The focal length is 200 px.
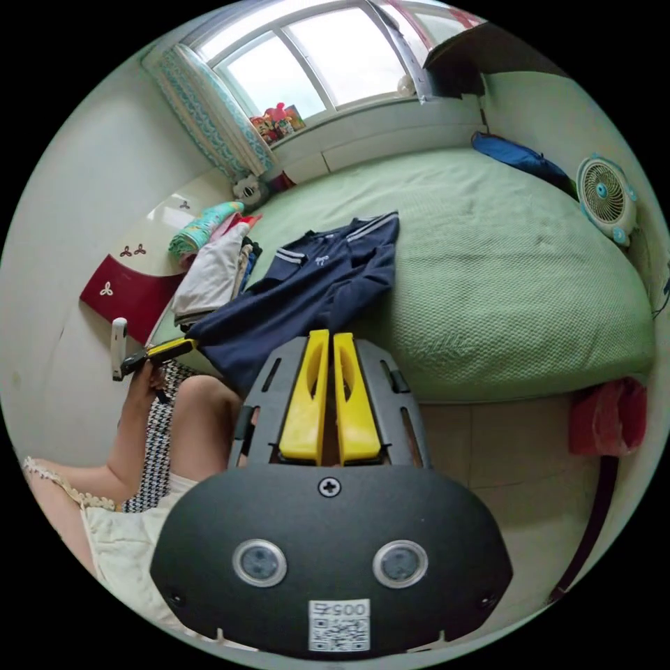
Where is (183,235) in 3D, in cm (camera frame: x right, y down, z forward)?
(-90.7, -61.8, 84.7)

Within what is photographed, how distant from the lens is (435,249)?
1.226 ft

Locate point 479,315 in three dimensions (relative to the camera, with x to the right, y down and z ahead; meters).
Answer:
(0.240, -0.042, 0.276)

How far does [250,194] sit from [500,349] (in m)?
1.995

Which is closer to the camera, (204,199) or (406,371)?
(406,371)

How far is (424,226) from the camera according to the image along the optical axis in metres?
0.422

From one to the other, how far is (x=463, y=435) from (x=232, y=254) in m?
1.022

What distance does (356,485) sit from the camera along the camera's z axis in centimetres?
4.6

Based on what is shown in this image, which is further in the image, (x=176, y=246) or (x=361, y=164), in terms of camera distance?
(x=361, y=164)

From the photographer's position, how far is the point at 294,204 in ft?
3.384

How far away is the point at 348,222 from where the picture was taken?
586 mm

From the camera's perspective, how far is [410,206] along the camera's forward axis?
499mm

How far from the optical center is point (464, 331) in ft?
0.916

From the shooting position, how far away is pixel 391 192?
0.625 meters

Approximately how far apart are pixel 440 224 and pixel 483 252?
0.143 metres

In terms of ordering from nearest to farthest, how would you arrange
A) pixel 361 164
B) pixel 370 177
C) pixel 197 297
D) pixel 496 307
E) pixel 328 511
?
1. pixel 328 511
2. pixel 496 307
3. pixel 197 297
4. pixel 370 177
5. pixel 361 164

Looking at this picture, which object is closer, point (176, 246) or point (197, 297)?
point (197, 297)

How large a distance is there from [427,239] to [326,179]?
123.8 centimetres

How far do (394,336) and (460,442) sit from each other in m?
0.529

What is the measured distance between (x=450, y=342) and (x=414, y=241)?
27.0 centimetres

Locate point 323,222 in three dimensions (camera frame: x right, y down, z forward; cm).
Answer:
(-5.3, -45.5, 67.7)

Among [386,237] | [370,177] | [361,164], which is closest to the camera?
[386,237]

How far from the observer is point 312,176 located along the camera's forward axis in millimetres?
1361
